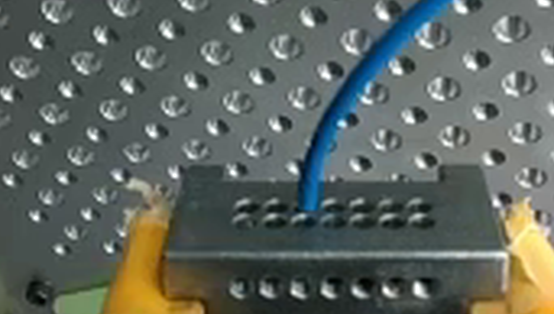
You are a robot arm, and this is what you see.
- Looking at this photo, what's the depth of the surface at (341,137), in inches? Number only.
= 11.6
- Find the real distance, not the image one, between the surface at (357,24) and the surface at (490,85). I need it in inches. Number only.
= 1.7
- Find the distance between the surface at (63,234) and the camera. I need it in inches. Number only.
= 14.2
